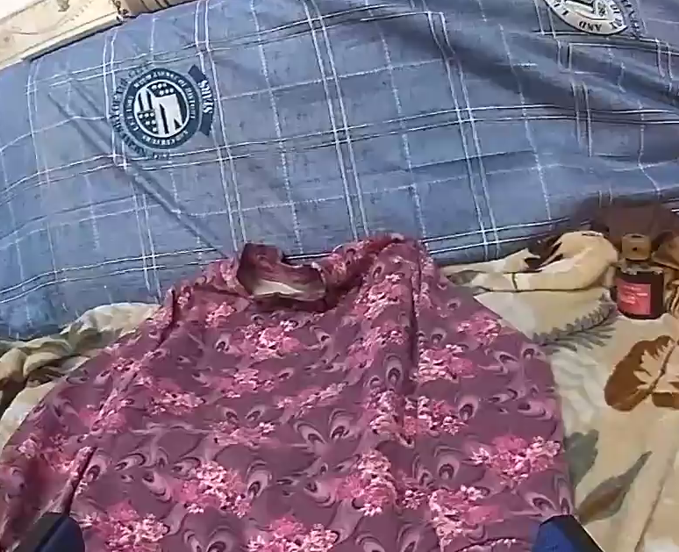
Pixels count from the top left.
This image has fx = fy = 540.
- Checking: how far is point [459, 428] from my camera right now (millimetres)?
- ~397 millimetres.
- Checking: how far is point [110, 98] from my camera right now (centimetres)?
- ~69.7 centimetres.
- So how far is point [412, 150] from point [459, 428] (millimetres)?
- ~377 millimetres.
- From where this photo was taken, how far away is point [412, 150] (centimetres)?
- ~65.7 centimetres.
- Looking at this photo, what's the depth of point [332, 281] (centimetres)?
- ~61.8 centimetres.
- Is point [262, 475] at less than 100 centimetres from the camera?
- Yes.
